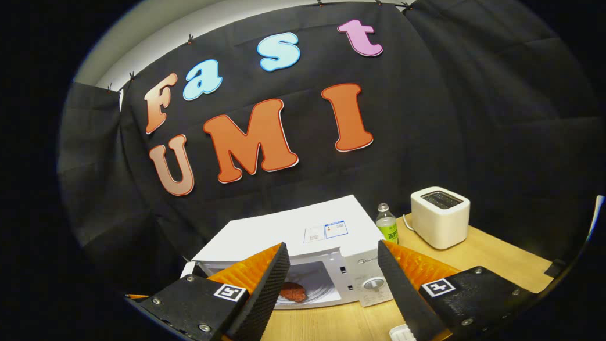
Is the surface at (396, 122) at less than 20 inches from the camera?
A: No
B: Yes
=> A: No
Need to know how much deeper the green-labelled bottle seen at (385, 222) is than the white toaster seen at (440, 217).
A: 3.8 inches
B: 0.8 inches
C: 1.8 inches
D: 0.4 inches
=> A: 3.8 inches
camera distance: the surface at (416, 144) less than the microwave seen at (298, 235)?
A: Yes
B: No
=> B: No
Distance from camera to the surface at (208, 208): does it exceed 19 inches?
A: No
B: Yes
=> B: Yes
Estimate the camera's range to the surface at (291, 224).
A: 159.3 inches
B: 37.2 inches
C: 77.0 inches
D: 18.0 inches
=> D: 18.0 inches
Along the camera's depth axis, how much farther is the surface at (484, 163) than the surface at (326, 294)?
A: 7.8 inches
B: 12.4 inches
=> A: 7.8 inches
